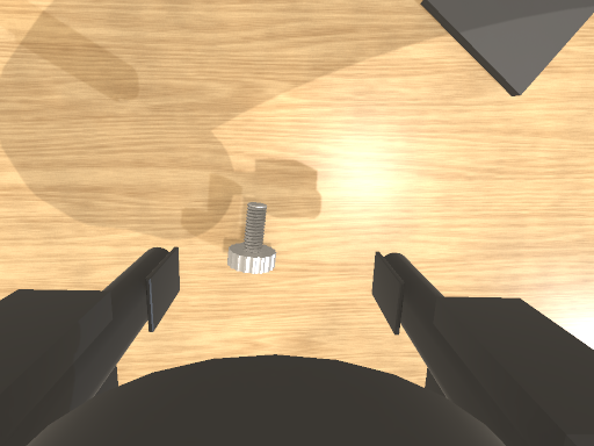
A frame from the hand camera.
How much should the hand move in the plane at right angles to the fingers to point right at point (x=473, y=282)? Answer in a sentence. Move 13.2 centimeters right and 4.7 centimeters down to align with point (x=473, y=282).
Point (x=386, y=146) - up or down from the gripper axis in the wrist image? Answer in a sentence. Go up.
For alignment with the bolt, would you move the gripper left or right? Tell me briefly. Going by the photo, left.
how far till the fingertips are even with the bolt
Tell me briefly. About 7.2 centimeters, forward only.
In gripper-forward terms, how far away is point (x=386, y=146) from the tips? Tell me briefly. 9.3 centimeters from the fingertips.
